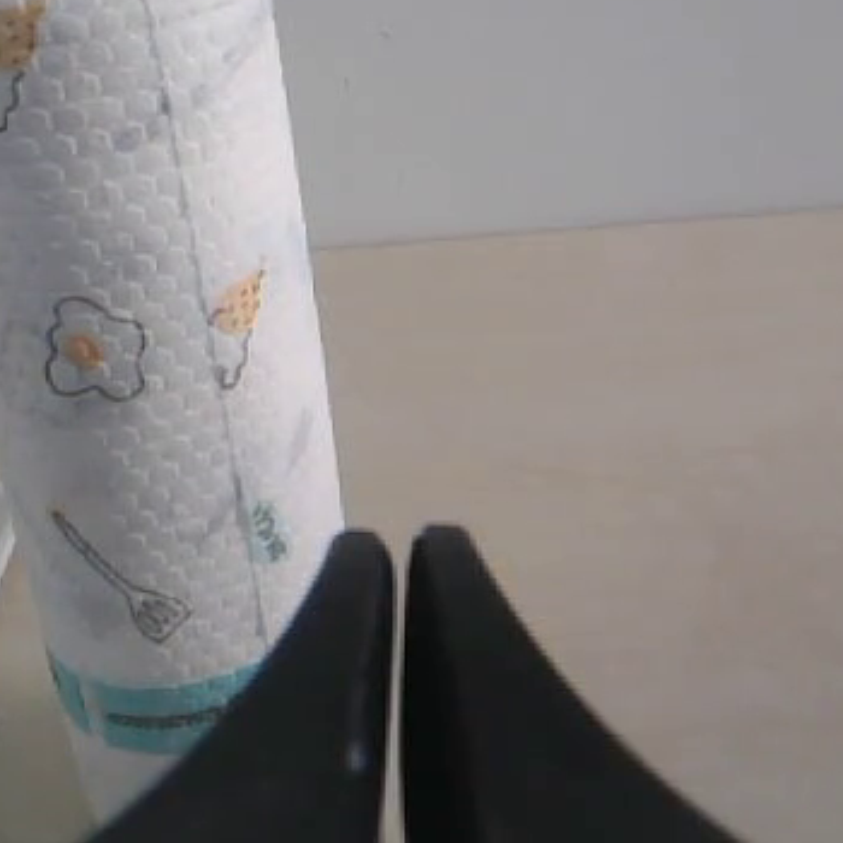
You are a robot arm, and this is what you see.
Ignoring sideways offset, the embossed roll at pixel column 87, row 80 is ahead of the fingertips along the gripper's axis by 5 inches.
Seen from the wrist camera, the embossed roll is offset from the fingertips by 2 inches to the left.
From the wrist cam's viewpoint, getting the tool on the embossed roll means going up.
